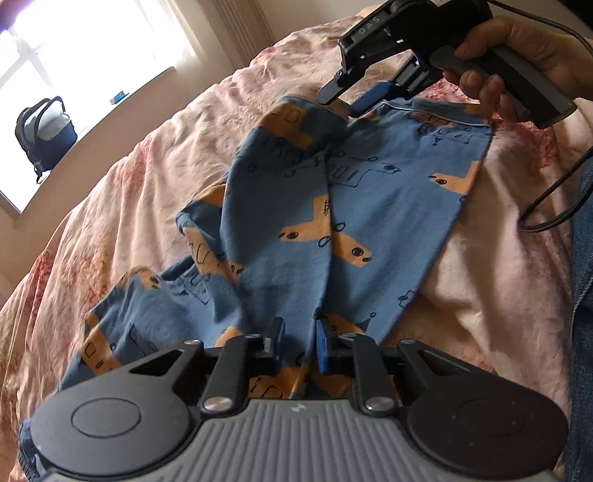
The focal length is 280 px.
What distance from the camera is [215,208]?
22.6 centimetres

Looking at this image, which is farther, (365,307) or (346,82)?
(346,82)

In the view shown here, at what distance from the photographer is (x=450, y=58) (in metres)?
0.16

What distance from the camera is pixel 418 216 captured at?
0.581 feet

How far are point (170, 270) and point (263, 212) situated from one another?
99mm

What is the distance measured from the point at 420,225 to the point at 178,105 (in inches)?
64.80

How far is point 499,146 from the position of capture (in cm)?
17.7

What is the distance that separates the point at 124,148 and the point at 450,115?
160.4 cm

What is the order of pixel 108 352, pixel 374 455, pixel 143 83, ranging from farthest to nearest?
pixel 143 83 > pixel 108 352 > pixel 374 455

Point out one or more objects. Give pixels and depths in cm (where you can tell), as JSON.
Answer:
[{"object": "black cable", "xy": [547, 226]}, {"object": "dark backpack", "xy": [44, 134]}, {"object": "pink flowered bedcover", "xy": [148, 167], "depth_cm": 34.4}]

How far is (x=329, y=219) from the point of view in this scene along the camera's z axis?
7.92 inches

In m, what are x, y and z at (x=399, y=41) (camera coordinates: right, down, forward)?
(0.087, -0.186, 0.172)

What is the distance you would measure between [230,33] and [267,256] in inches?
64.32

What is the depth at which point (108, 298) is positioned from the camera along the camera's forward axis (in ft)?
0.70

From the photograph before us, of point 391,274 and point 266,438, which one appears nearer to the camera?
point 266,438

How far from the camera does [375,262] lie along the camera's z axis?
17.6cm

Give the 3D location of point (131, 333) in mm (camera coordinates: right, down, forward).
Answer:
(-136, 62, 185)

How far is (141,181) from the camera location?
13.71 inches
